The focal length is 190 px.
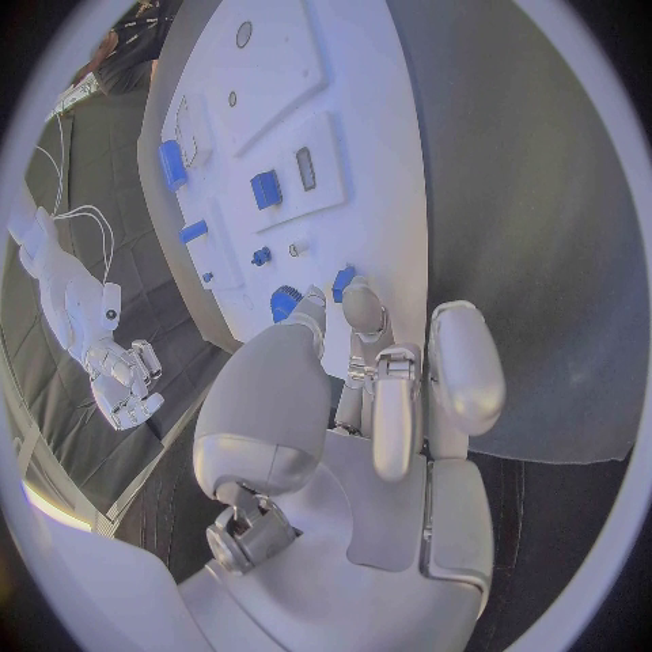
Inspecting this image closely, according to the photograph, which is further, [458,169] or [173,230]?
[173,230]

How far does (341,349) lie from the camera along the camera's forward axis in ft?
0.66

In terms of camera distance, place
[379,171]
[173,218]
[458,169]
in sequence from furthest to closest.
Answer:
[173,218] > [379,171] > [458,169]

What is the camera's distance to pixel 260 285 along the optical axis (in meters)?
0.23

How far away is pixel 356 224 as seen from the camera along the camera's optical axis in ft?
0.40

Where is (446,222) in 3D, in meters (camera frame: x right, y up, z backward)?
(0.073, 0.053, -0.092)

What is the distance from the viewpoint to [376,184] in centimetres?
10.1

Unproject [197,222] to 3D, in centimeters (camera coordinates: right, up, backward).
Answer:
(-17.9, 11.7, -19.8)

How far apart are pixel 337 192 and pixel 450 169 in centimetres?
7.2

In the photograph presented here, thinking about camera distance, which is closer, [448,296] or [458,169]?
[458,169]

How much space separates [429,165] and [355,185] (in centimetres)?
4.9

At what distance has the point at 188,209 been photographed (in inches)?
9.35

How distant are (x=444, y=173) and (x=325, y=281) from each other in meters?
0.12

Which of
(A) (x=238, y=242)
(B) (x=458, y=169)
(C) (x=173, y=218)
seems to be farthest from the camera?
(C) (x=173, y=218)

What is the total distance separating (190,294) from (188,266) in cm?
11.9

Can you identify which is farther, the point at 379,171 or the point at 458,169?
the point at 379,171

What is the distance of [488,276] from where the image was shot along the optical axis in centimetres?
9.0

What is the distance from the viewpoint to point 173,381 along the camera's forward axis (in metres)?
1.01

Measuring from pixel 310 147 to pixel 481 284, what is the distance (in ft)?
0.45

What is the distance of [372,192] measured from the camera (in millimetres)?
105

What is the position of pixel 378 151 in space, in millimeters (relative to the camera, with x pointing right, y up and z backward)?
(30, 87, -89)

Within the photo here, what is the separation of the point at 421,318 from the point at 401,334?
2.2 centimetres

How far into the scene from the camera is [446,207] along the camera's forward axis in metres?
0.09
